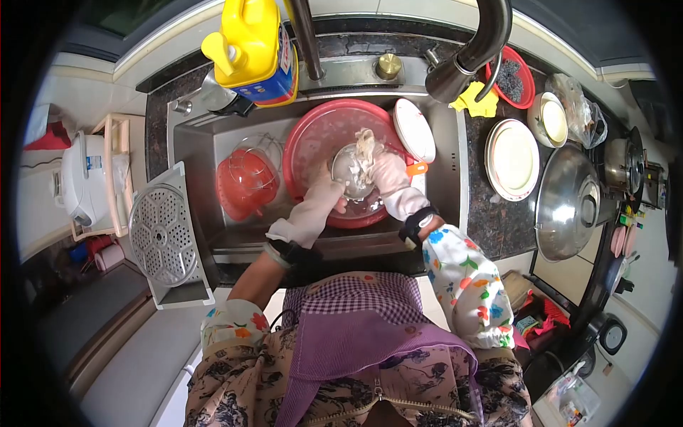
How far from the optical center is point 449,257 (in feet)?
1.019

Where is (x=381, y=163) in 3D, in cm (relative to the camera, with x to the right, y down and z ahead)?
(5.9, -9.3, 41.1)

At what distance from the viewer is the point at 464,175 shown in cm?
45.2

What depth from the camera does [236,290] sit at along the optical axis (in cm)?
31.8

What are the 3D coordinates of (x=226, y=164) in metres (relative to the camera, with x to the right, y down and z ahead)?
(-0.376, -0.147, 0.575)

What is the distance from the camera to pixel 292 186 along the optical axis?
524 millimetres

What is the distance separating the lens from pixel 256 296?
0.323 metres

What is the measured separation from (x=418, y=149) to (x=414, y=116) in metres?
0.097

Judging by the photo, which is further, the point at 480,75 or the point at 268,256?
the point at 480,75

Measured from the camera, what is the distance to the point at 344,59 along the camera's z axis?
0.382 meters

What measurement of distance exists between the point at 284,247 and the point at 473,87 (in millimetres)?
517

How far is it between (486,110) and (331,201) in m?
0.417

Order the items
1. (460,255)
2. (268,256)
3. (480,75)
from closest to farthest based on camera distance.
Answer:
(460,255), (268,256), (480,75)

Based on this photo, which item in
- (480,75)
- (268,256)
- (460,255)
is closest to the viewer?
(460,255)

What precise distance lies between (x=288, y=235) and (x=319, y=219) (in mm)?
58

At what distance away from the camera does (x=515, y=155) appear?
38.8 centimetres

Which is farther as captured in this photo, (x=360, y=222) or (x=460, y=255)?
(x=360, y=222)

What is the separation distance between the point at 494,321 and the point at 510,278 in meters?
1.463

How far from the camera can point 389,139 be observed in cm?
53.4

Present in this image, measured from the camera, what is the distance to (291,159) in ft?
1.743

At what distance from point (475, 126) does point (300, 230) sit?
17.50 inches

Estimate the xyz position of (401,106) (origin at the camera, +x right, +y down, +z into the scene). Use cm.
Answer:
(13.7, -28.3, 52.4)
